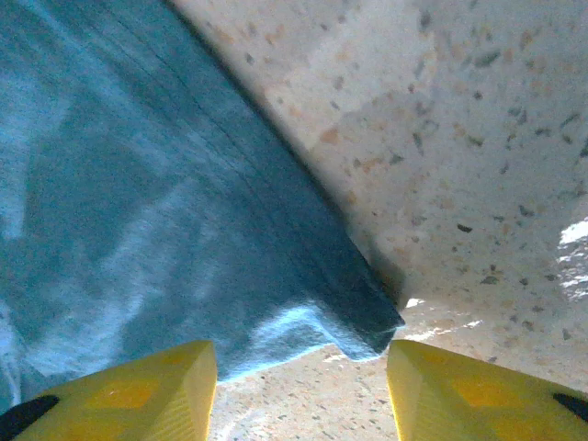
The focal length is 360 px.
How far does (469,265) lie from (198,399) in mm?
72

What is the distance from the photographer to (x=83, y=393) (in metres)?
0.065

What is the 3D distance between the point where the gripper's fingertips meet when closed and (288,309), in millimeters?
22

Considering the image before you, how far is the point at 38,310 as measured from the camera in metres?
0.191

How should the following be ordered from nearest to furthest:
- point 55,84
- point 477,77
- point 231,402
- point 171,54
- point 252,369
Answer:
point 477,77
point 171,54
point 55,84
point 252,369
point 231,402

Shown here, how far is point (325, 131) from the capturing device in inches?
3.47

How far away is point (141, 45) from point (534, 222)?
10.6cm

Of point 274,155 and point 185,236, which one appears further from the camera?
point 185,236

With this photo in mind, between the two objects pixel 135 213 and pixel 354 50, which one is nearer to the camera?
pixel 354 50

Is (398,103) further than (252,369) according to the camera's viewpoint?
No

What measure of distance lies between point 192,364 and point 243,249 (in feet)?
0.147

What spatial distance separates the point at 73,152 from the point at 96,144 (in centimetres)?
1.4

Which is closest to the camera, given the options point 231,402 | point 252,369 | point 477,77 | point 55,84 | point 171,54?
point 477,77

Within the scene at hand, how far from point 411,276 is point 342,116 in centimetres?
4.6

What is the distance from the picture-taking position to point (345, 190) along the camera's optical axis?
0.305ft

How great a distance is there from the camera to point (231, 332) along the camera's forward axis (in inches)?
5.23

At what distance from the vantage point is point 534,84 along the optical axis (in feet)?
0.220

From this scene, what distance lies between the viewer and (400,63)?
0.075m

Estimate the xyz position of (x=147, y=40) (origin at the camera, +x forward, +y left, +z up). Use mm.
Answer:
(94, 39, 48)

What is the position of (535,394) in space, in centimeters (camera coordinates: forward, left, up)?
(6.3, -4.2, -3.0)

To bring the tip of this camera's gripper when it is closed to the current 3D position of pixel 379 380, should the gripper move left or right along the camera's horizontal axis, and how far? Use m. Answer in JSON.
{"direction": "right", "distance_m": 0.027}

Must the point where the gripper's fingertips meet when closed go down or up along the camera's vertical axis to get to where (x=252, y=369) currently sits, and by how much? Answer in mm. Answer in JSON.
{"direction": "down", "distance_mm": 23}

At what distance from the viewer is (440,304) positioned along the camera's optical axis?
0.319 ft

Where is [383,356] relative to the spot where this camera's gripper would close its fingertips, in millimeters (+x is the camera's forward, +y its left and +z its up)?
(22, -27, -8)

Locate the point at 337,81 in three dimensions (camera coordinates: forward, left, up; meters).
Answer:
(0.081, -0.010, 0.032)

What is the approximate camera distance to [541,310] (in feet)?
0.285

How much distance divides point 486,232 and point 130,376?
84mm
